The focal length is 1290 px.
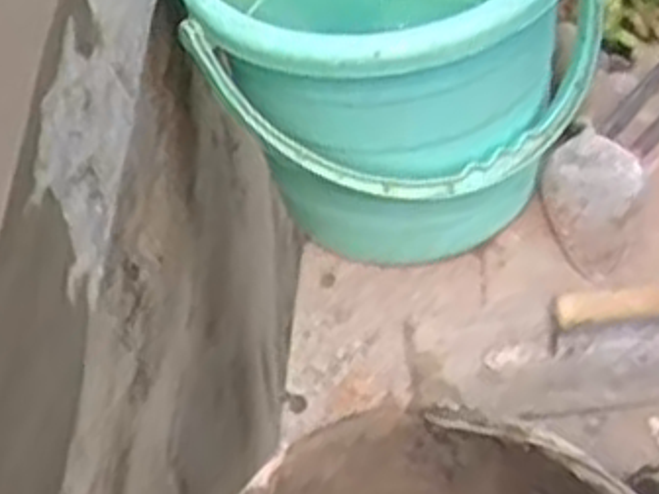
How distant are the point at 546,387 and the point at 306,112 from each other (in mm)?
279

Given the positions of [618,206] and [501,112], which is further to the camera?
[618,206]

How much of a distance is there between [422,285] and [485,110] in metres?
0.172

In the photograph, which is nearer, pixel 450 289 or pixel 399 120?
pixel 399 120

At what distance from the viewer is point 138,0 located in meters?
0.803

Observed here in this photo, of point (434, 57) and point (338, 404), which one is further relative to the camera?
point (338, 404)

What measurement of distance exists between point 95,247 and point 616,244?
538 mm

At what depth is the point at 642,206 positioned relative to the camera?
3.547ft

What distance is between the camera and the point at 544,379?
39.28 inches

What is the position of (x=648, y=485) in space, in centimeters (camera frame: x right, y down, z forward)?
(20.8, 15.5, 85.4)

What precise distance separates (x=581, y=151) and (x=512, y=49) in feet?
0.583

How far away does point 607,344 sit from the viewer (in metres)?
0.998

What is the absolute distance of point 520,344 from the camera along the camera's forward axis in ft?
3.342

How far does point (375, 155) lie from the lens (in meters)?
0.964

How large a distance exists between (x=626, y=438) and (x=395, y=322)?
0.204m

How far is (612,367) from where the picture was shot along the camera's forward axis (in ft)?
3.256

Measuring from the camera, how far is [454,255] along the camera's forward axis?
106.8cm

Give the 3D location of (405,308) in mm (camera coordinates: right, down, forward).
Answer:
(61, 50, 1049)

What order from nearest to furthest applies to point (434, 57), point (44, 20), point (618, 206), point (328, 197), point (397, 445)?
point (44, 20)
point (397, 445)
point (434, 57)
point (328, 197)
point (618, 206)

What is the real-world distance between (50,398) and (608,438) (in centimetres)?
47.9

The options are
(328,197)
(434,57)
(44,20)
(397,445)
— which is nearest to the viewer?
(44,20)

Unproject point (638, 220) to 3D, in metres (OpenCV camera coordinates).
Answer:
(0.258, -0.022, 1.086)

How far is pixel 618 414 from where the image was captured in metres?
0.956
